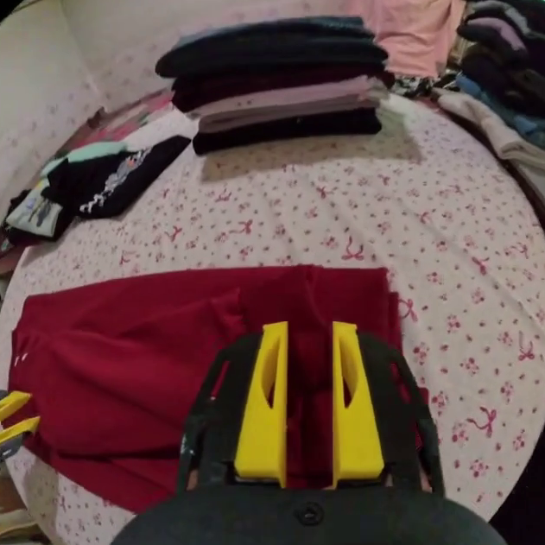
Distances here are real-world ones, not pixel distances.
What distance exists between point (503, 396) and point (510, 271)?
0.14 meters

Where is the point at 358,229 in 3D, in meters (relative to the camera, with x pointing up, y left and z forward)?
(0.049, -0.090, 0.248)

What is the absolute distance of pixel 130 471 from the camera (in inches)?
5.84

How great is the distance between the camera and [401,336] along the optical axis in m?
0.17

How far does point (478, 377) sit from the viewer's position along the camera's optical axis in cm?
13.7

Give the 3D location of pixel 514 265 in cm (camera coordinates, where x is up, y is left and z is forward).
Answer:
(2.6, -26.3, 18.4)

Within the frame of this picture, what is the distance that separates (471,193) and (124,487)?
52.5cm

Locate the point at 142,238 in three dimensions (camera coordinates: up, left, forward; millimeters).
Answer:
(55, 186, 330)

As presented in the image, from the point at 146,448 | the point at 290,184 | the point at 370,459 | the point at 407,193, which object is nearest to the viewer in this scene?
the point at 370,459

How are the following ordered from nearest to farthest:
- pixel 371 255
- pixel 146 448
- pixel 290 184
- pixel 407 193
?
pixel 146 448 → pixel 371 255 → pixel 407 193 → pixel 290 184

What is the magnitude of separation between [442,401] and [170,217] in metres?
0.39

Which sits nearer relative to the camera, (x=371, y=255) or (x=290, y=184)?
(x=371, y=255)

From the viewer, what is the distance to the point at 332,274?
20.4 centimetres

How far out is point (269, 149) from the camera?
0.39m

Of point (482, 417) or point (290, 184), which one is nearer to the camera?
point (482, 417)

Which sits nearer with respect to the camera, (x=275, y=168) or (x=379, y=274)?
(x=379, y=274)

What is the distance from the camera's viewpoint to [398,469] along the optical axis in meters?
0.04

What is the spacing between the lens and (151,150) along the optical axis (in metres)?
0.47

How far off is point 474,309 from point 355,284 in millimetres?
119

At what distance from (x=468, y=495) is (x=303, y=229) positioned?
0.970 feet

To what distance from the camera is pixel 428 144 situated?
335 mm

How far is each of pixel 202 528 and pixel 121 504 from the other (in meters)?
0.23

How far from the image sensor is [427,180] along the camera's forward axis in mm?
279
